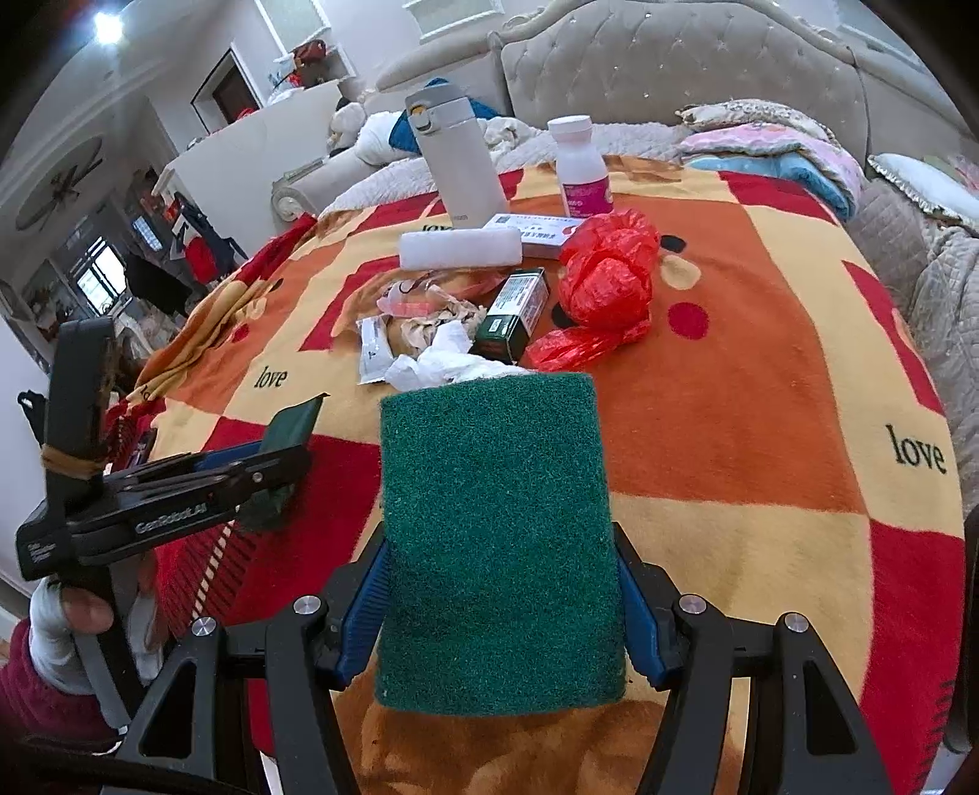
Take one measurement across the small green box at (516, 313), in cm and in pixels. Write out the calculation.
Actual size ≈ 3.1 cm
Edges: (494, 302), (535, 324)
Size in the image = √((535 − 494)² + (324 − 302)²) = 47 px
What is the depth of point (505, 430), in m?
0.11
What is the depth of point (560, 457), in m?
0.10
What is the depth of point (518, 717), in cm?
11.7
